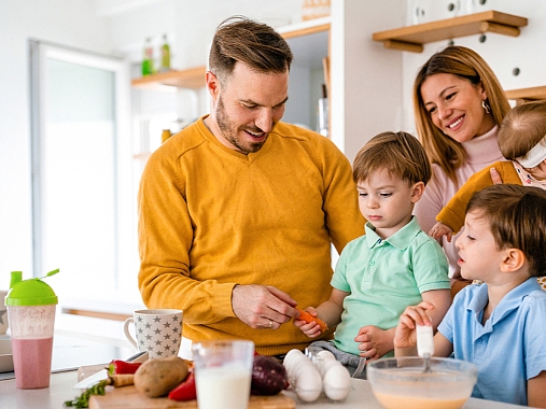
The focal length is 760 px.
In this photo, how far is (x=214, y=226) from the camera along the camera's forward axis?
184cm

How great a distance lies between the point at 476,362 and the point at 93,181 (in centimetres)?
442

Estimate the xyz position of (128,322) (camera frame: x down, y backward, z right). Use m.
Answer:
(0.25, -1.61, -0.31)

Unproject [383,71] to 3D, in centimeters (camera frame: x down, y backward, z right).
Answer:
(-59, -341, 50)

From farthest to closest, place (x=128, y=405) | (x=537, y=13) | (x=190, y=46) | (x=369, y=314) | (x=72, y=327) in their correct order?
(x=190, y=46) > (x=537, y=13) > (x=72, y=327) > (x=369, y=314) > (x=128, y=405)

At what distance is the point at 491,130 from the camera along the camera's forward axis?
2154mm

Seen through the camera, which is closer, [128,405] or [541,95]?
[128,405]

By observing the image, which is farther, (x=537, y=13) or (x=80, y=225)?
(x=80, y=225)

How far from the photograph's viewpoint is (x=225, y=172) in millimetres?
1868

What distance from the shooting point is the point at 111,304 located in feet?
13.2

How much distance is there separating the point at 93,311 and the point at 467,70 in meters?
2.75

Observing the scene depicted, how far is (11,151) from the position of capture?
4.89m

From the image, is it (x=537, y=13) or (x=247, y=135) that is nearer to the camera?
(x=247, y=135)

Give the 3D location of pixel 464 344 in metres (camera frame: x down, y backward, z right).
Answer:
(0.28, -1.50, 0.38)

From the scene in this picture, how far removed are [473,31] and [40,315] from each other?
234 cm

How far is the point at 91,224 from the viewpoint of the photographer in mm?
5489

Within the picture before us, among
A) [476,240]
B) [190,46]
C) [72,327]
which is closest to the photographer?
[476,240]

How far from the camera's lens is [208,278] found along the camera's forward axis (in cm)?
184

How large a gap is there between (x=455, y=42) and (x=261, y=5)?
5.02 ft

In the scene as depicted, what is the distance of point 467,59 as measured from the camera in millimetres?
2135

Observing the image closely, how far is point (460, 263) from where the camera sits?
1509mm

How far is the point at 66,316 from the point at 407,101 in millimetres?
1763

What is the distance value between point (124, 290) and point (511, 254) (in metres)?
4.31
